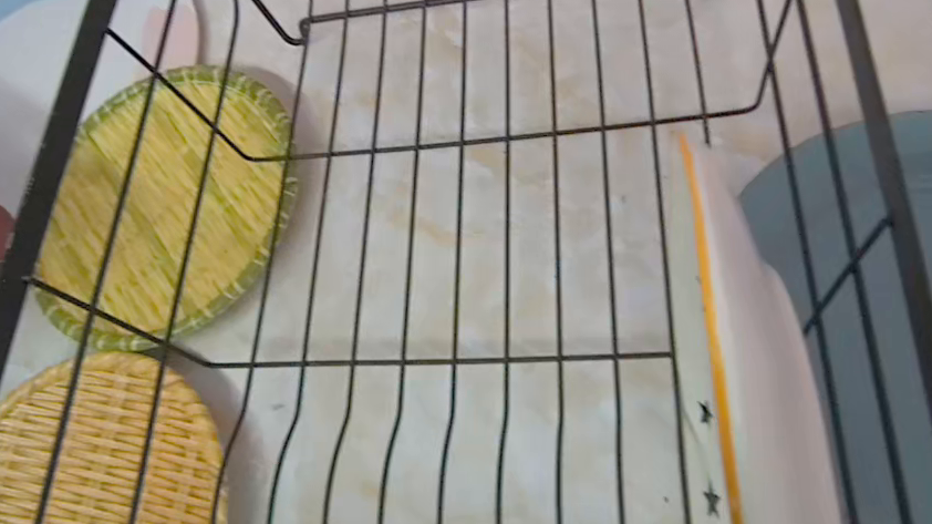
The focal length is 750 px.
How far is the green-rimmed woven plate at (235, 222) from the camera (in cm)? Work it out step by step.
True span ~ 16.4 cm
Opposite edges: (133, 327), (218, 69)
Apparent span = sqrt((218 - 133)**2 + (327 - 69)**2) = 272 px
Distance from the camera = focal length * true span / apparent span = 750 * 16.4 / 272 = 45.2 cm
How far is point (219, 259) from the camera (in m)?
0.433
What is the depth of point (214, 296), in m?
0.419
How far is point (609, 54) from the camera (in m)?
0.447
